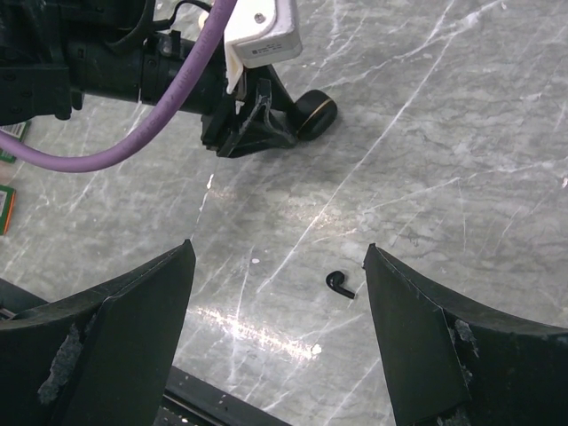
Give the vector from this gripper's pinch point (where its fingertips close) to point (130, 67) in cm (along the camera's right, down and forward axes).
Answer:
(-10.8, -12.0, 9.6)

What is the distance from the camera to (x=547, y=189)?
0.298 m

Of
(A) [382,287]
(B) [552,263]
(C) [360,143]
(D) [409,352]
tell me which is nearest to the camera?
(D) [409,352]

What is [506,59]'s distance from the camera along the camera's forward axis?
33.2cm

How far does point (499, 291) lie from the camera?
0.293m

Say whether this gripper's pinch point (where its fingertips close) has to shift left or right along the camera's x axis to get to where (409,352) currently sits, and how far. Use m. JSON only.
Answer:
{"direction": "right", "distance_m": 0.038}

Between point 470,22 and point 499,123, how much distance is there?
0.114 metres

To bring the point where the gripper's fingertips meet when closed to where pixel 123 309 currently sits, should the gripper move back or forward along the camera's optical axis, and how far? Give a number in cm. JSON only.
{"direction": "back", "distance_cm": 6.0}

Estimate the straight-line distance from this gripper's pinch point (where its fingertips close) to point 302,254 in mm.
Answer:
206

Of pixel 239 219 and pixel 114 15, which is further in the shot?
pixel 239 219

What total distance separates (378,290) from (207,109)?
0.219 meters

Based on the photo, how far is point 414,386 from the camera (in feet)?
0.294

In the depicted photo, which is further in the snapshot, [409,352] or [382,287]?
[382,287]

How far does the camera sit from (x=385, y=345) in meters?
0.118

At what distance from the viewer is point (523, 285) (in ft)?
0.948

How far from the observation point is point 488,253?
0.302 metres

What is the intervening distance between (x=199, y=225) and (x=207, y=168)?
2.71 inches

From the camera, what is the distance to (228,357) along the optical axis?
355 mm

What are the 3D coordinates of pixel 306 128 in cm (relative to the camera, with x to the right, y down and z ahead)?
(1.6, -8.4, 35.6)

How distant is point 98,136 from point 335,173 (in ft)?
1.110

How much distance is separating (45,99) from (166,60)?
0.275 ft

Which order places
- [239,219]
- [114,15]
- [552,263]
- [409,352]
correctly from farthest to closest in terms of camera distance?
1. [239,219]
2. [552,263]
3. [114,15]
4. [409,352]

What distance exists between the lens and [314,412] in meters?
0.318

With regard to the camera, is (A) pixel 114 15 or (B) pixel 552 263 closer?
(A) pixel 114 15

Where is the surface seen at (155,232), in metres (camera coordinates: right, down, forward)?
(-0.160, 0.026, 0.415)

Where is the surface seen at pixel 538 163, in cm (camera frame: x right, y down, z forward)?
(21.9, -4.2, 30.5)

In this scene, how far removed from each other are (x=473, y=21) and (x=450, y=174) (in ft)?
0.534
